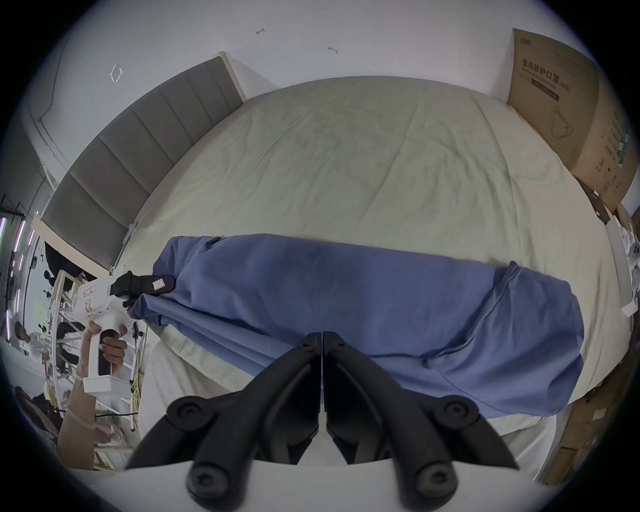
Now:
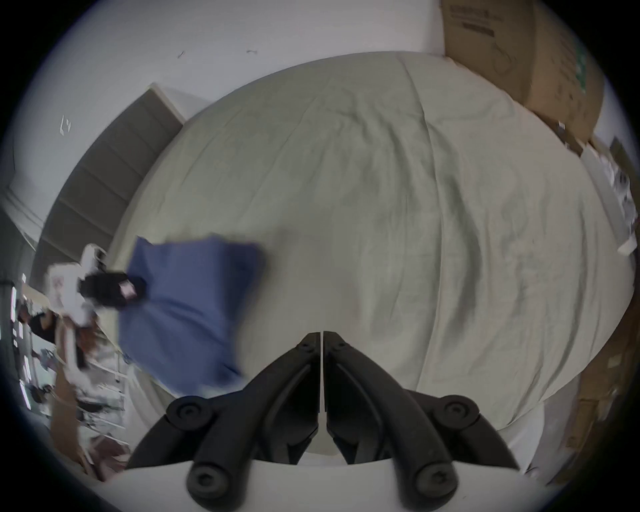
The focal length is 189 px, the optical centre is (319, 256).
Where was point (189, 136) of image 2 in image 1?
[258, 114]
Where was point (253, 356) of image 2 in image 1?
[375, 355]
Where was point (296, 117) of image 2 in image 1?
[398, 132]
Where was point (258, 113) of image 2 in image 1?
[351, 113]
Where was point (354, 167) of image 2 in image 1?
[465, 200]
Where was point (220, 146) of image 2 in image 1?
[312, 134]
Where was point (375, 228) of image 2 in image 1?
[483, 256]
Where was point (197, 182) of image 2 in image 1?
[288, 162]
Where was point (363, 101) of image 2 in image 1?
[457, 138]
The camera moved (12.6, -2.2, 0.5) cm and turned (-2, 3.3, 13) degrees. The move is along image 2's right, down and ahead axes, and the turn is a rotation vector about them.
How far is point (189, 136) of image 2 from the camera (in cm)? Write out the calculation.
Same point in image 1: (258, 114)
Lens distortion: too large to triangulate
Estimated depth: about 51.6 cm
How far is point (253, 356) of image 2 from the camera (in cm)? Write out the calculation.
Same point in image 1: (375, 355)
Lens distortion: too large to triangulate
Estimated depth: about 15.9 cm
